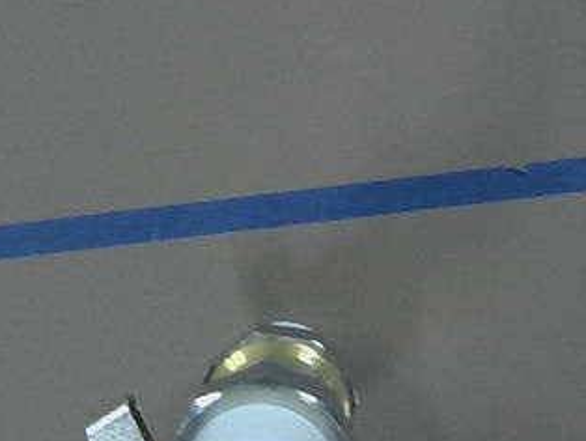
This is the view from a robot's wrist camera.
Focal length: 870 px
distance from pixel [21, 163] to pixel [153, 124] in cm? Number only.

4.1

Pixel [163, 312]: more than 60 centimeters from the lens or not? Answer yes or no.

No

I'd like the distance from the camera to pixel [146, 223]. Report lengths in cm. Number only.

26.2

